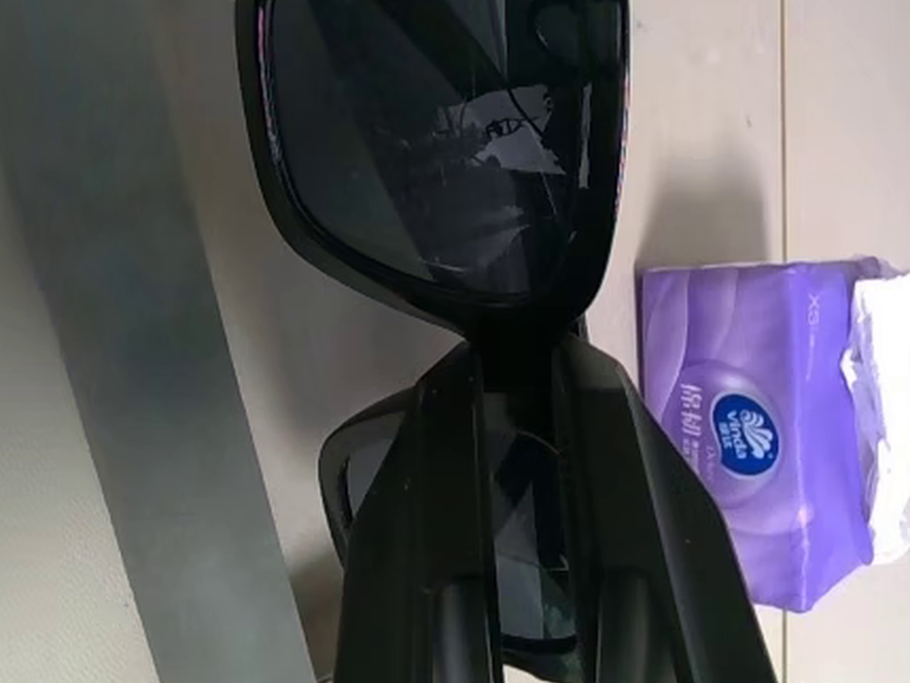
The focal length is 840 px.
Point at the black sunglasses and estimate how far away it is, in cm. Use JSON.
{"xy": [435, 68], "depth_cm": 10.8}
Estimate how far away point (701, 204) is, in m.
0.360
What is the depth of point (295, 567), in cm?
20.1
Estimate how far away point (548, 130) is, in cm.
10.6
